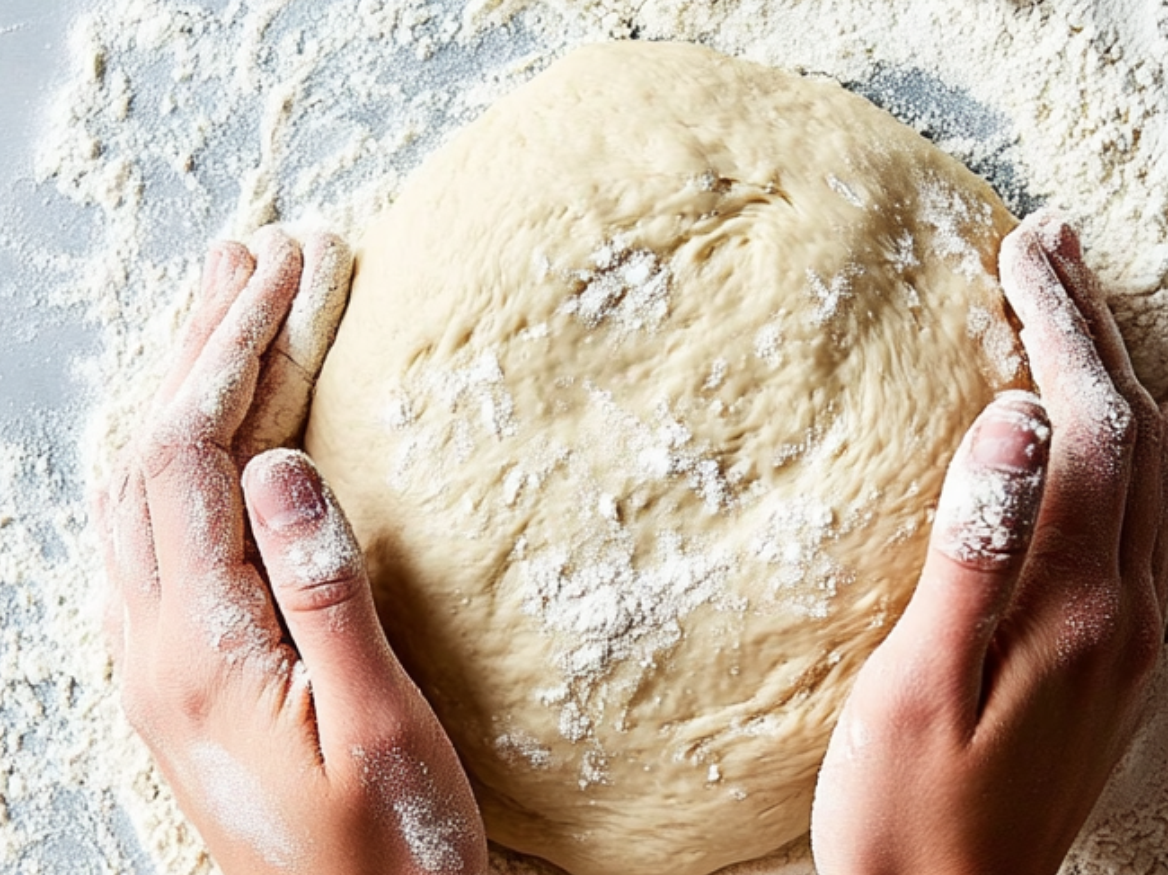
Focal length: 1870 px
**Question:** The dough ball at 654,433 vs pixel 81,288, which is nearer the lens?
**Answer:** dough ball at 654,433

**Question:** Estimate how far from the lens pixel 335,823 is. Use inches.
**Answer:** 16.5

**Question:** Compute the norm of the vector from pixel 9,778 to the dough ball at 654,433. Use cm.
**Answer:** 21.0

